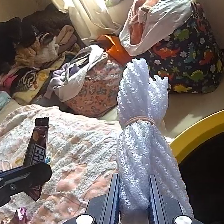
the depth at the blanket seen at [75, 152]?
1) 38.5 centimetres
2) 100.6 centimetres
3) 62.2 centimetres
4) 162.7 centimetres
Answer: 1)
Check whether the distance from the camera to the surface at [61, 192] exceeds 10 centimetres.
1) No
2) Yes
Answer: 2)
What is the depth value of the surface at [104, 62]?
1) 524.9 centimetres
2) 151.2 centimetres
3) 281.7 centimetres
4) 81.1 centimetres
Answer: 2)
what depth is the surface at [2, 167] at
1) 51.9 centimetres
2) 104.9 centimetres
Answer: 1)
